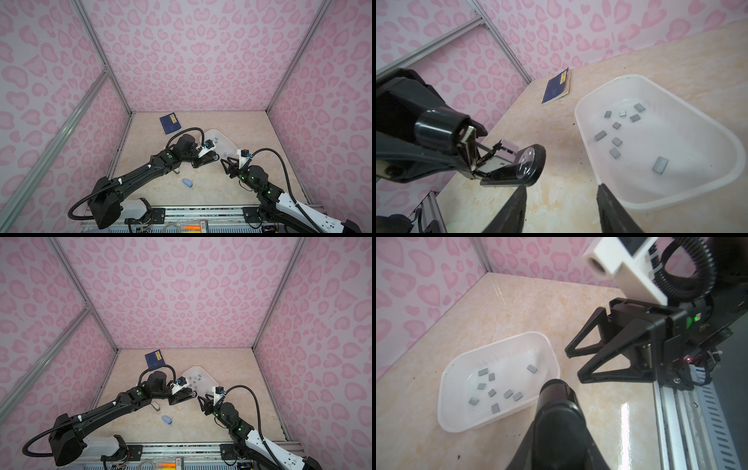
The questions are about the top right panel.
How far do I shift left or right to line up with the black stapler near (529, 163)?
Left by 0.027 meters
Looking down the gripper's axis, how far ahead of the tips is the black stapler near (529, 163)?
0.023 meters
